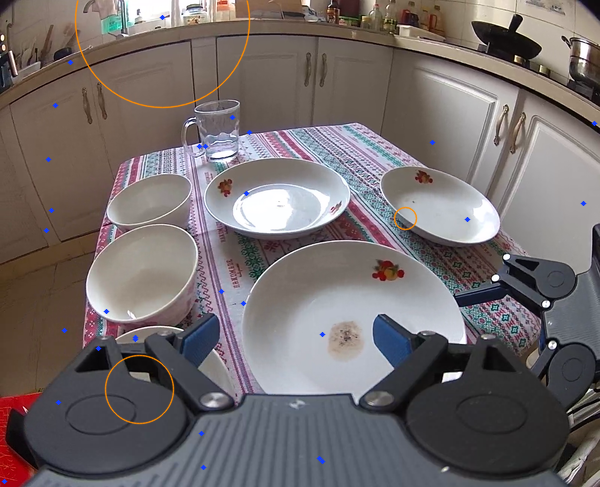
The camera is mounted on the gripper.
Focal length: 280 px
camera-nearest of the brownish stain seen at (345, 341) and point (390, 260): the brownish stain seen at (345, 341)
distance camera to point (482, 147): 732 mm
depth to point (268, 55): 822 mm
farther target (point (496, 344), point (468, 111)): point (468, 111)
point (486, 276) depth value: 280 mm
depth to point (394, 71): 988 mm
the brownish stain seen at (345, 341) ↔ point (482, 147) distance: 877 mm
